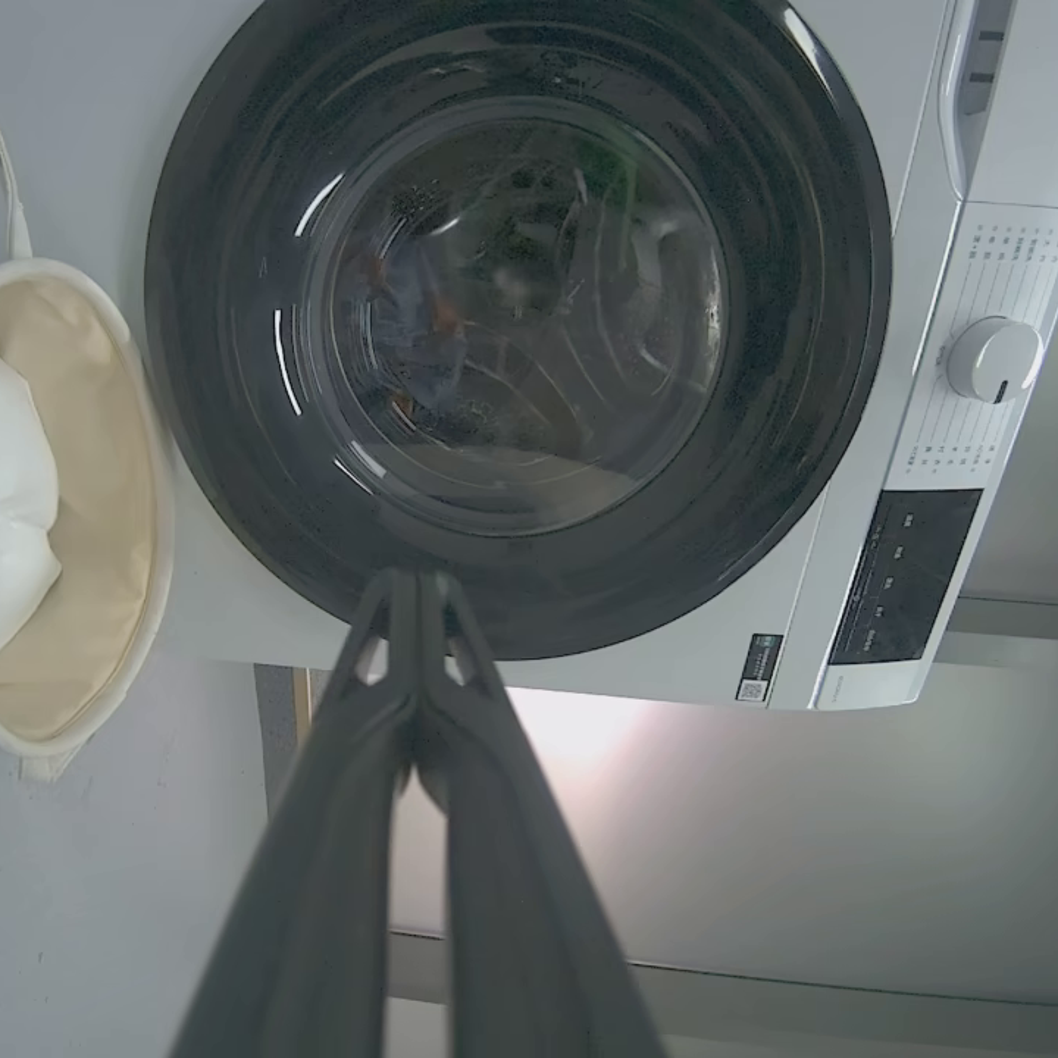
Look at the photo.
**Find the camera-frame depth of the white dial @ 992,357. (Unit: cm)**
45.4 centimetres.

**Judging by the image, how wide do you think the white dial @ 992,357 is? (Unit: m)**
0.054 metres.

